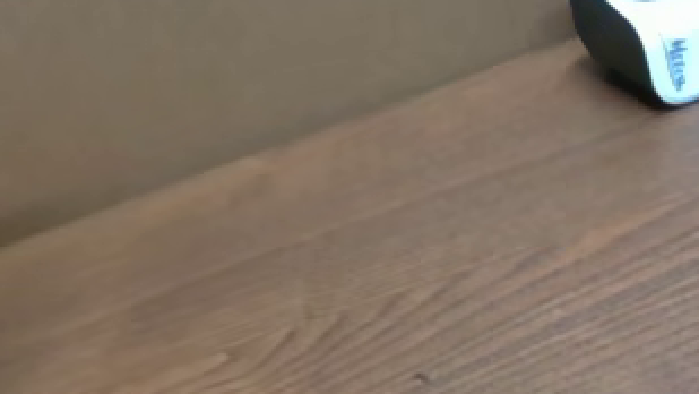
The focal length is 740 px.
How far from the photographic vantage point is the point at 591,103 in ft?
1.700

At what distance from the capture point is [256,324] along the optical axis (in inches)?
16.53

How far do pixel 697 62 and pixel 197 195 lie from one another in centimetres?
36.9

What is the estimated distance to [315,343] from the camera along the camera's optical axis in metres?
0.390

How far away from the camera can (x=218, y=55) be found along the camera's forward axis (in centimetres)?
60.9

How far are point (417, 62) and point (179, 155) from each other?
220mm

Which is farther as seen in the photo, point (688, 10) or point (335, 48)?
point (335, 48)

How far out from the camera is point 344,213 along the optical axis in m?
0.497

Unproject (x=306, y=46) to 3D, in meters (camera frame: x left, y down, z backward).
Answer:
(0.037, -0.124, -0.612)

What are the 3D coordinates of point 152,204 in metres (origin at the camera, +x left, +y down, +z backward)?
(0.167, 0.007, -0.609)

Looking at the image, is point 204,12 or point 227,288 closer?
point 227,288

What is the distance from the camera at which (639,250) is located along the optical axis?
1.232ft

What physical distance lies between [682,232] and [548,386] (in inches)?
4.60

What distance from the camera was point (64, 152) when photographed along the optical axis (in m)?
0.633

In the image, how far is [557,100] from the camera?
1.762 feet

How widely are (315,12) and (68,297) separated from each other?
29.6 centimetres

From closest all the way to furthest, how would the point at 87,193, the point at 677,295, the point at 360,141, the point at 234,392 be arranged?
the point at 677,295, the point at 234,392, the point at 360,141, the point at 87,193

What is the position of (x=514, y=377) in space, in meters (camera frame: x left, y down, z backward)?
(-0.072, 0.079, -0.329)

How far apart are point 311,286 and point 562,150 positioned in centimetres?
18.2

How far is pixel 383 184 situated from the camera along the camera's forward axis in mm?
514

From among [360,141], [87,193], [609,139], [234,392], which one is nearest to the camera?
[234,392]

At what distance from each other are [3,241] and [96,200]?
0.103 meters

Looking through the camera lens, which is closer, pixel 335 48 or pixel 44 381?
pixel 44 381
